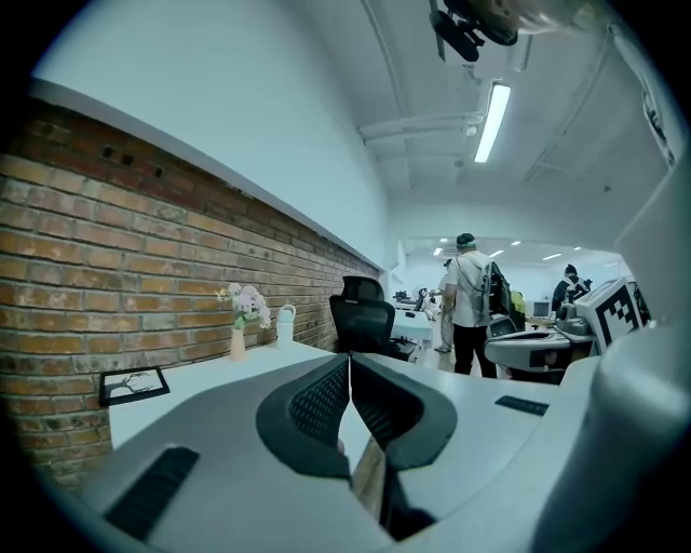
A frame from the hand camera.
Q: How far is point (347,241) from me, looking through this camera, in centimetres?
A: 127.7 cm, roughly.
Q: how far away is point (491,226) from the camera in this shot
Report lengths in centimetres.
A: That's 228.3 cm.
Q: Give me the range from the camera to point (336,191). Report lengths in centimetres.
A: Depth: 108.0 cm.
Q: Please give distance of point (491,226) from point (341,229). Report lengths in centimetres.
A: Approximately 290.2 cm.
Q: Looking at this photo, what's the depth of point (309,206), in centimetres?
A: Maybe 81.5 cm.
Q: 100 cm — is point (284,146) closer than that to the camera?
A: Yep.
